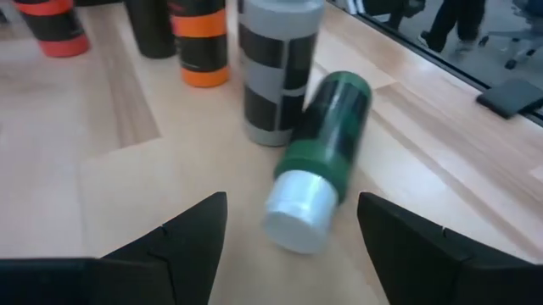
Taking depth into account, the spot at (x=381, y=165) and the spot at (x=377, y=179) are 11 millimeters apart.
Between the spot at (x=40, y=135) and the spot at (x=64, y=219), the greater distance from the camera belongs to the spot at (x=40, y=135).
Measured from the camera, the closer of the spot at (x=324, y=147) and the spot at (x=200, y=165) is the spot at (x=324, y=147).
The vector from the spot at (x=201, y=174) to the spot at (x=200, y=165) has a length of 6 millimeters.
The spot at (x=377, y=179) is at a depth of 146 millimeters.
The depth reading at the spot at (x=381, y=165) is 153 millimeters.
